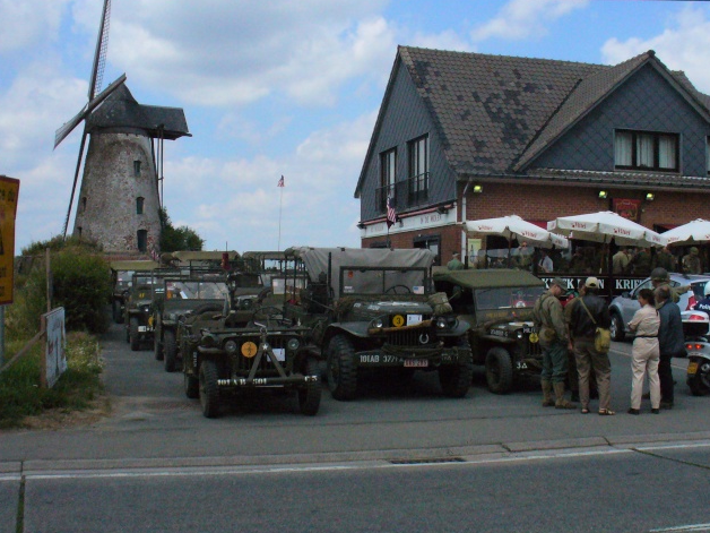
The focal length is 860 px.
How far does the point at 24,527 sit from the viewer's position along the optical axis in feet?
20.7

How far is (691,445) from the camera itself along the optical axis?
990 centimetres

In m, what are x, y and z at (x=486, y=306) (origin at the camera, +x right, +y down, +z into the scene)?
(2.29, 0.69, 14.89)

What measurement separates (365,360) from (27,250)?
1318 inches

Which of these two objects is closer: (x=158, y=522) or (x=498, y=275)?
(x=158, y=522)

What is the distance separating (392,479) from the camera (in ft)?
26.5

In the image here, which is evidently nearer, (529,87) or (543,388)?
(543,388)

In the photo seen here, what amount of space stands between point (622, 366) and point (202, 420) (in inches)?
361

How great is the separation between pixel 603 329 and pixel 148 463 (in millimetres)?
6391

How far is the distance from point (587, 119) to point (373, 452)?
22.2 meters

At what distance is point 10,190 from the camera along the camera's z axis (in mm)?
11596

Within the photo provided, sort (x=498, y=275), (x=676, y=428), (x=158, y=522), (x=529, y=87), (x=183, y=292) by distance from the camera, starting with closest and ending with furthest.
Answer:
(x=158, y=522), (x=676, y=428), (x=498, y=275), (x=183, y=292), (x=529, y=87)

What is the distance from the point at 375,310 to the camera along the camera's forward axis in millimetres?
13734

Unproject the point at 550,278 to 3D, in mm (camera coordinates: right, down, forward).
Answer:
(4869, 310, 21339)

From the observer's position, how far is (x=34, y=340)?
11.5m

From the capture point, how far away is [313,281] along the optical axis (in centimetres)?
1546

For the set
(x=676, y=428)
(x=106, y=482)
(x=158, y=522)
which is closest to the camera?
(x=158, y=522)

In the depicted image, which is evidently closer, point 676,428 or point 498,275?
point 676,428

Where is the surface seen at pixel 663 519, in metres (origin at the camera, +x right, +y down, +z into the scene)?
(2.35, 1.93, 6.49)

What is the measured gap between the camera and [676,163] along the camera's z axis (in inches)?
1204

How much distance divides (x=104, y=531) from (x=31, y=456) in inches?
121

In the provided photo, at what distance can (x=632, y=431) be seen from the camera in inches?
420

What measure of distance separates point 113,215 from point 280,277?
39987 mm
